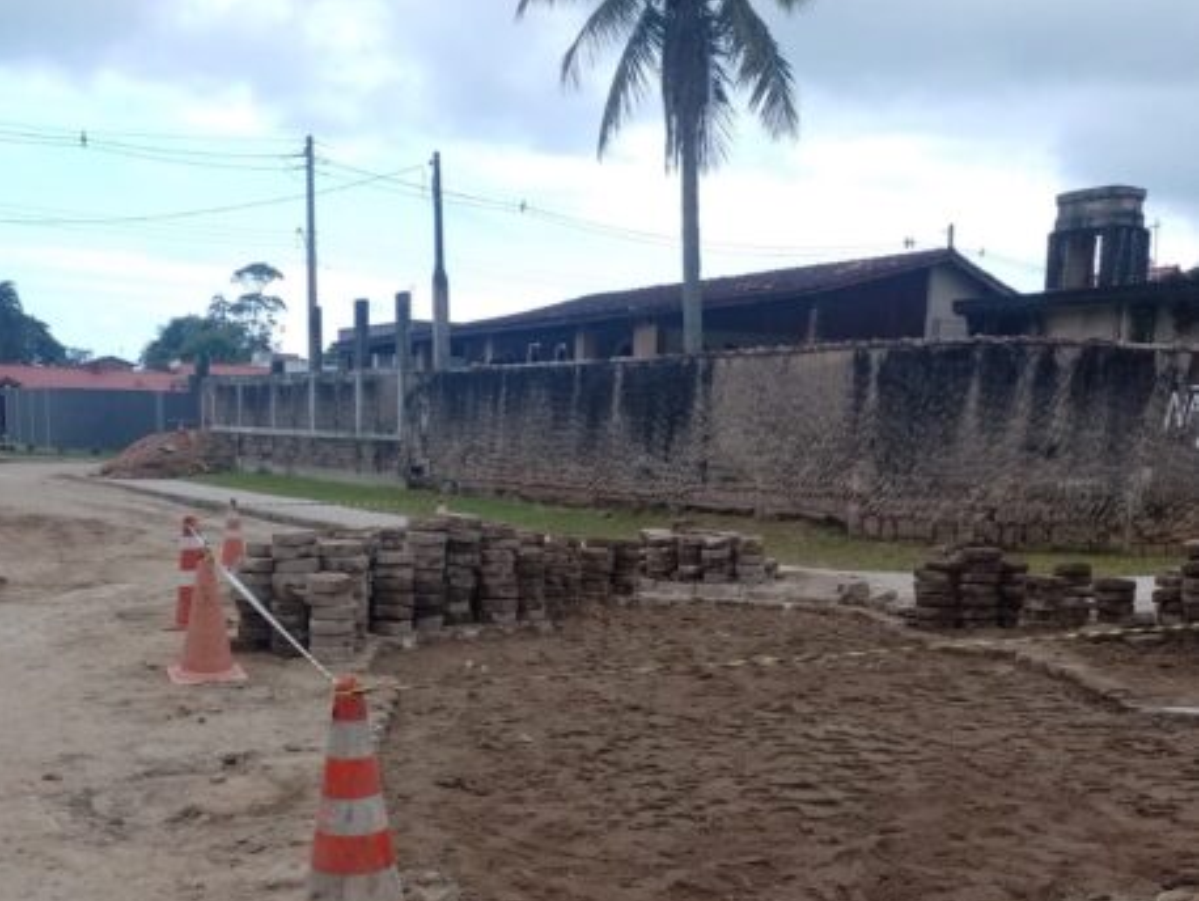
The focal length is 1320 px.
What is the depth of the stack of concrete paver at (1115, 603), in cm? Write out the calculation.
Edge pixels: (1115, 577), (1115, 623)
Physical size ≈ 32.0 cm
Size in the image = 623 − 577 = 46 px
Depth = focal length × physical size ÷ size in the image = 1320 × 32.0 ÷ 46 = 918.3 cm
